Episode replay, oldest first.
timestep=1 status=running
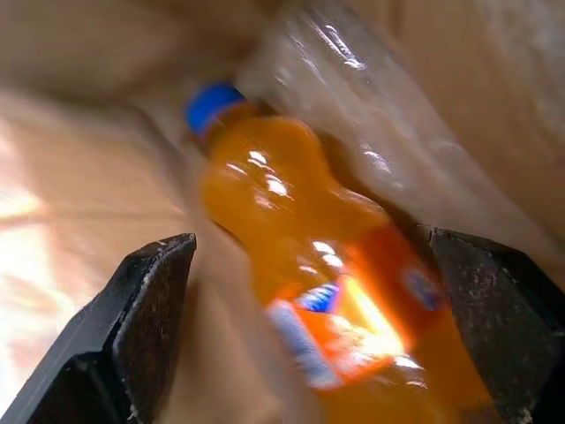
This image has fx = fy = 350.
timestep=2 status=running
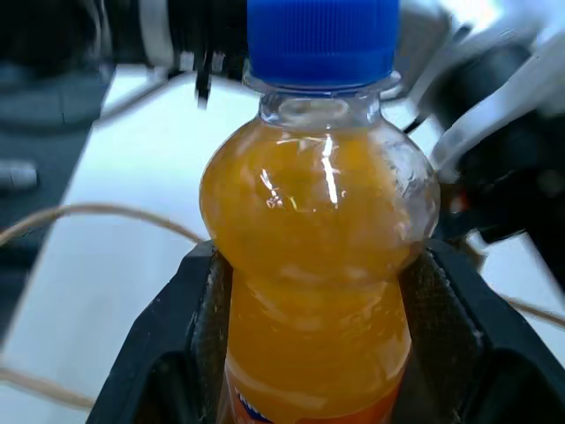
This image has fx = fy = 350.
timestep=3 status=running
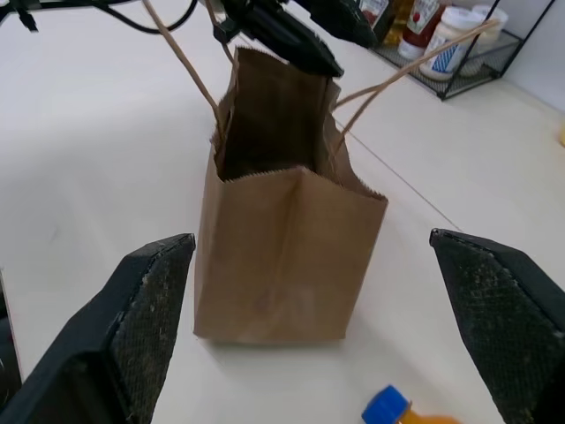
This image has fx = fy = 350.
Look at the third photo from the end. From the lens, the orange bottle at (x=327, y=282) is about 106 mm away.
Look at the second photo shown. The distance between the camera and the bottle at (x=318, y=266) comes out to 73 mm.
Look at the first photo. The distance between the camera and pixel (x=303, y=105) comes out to 131 mm.
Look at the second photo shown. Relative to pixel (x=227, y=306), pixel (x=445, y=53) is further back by 68 mm.
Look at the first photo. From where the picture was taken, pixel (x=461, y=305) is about 88 mm away.
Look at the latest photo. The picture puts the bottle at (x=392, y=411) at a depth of 233 mm.
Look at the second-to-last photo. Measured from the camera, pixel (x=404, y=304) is 91 mm away.
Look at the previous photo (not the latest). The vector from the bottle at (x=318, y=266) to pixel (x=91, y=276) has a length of 238 mm.
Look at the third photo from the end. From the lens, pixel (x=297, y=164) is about 115 mm away.
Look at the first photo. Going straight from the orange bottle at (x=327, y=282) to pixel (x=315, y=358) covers 23 mm.
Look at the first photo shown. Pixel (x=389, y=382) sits 98 mm from the camera.
